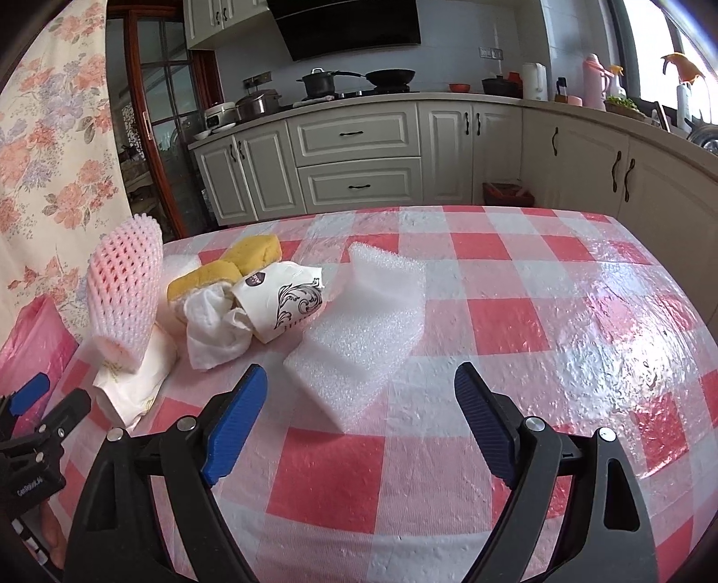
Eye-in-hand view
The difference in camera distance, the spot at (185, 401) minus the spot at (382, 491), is 0.05 meters.
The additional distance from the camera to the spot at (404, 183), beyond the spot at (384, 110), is 0.25 meters.
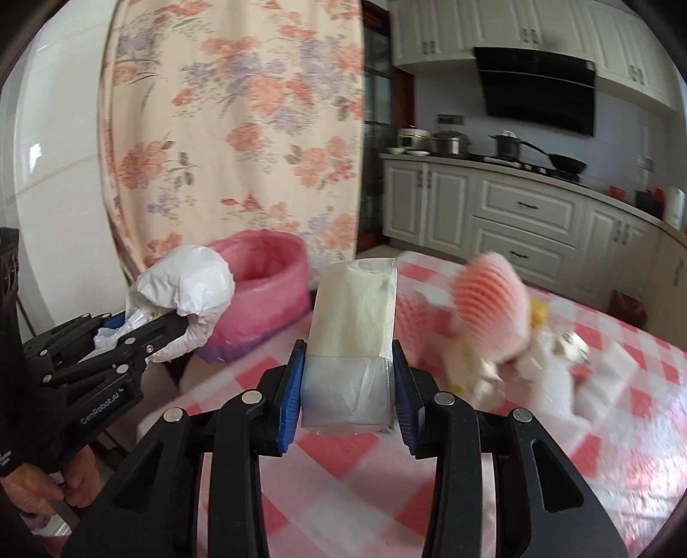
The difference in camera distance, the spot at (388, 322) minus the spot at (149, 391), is -0.35 meters.
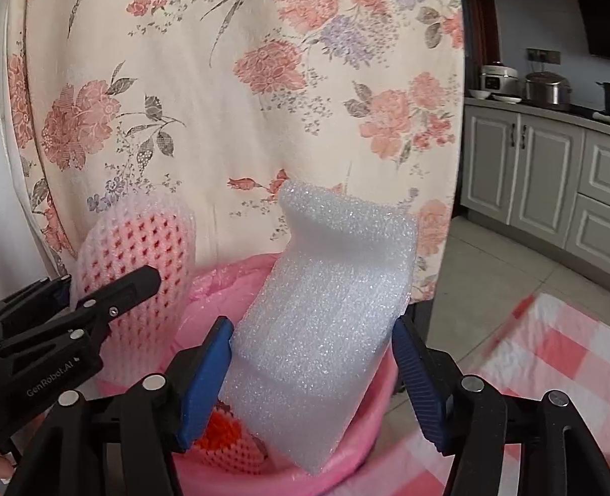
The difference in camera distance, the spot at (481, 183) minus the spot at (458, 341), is 0.56 meters.
